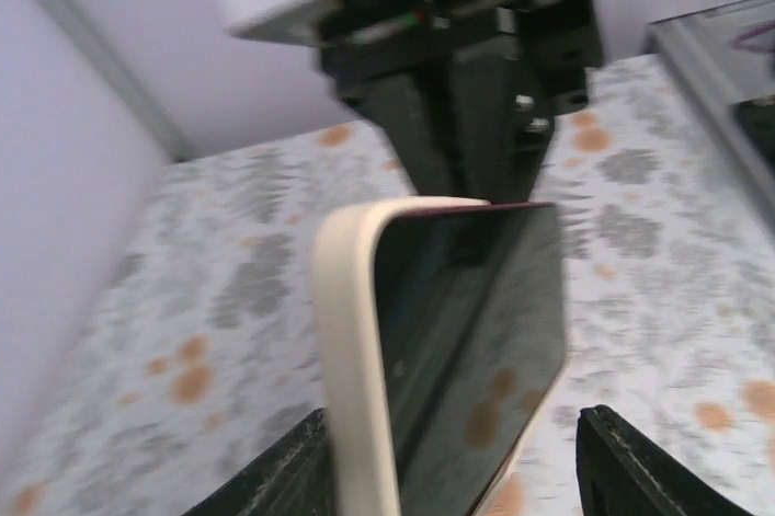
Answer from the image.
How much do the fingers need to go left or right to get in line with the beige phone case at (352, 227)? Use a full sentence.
The off-center distance of the beige phone case from the gripper centerline is 18 millimetres left.
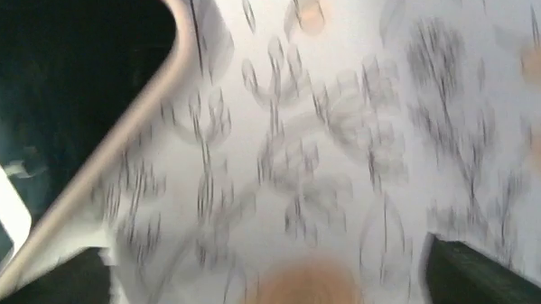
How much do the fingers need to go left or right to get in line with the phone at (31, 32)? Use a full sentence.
The off-center distance of the phone at (31, 32) from the gripper centerline is 60 millimetres left.
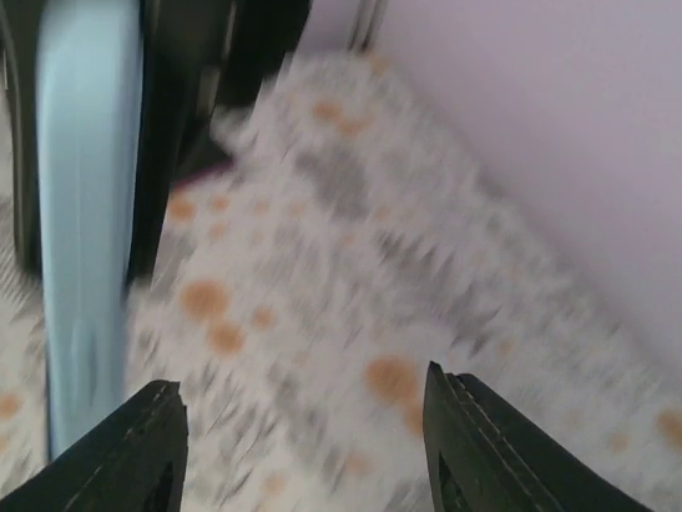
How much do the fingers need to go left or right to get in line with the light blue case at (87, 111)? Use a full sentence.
The off-center distance of the light blue case from the gripper centerline is 34 millimetres left.
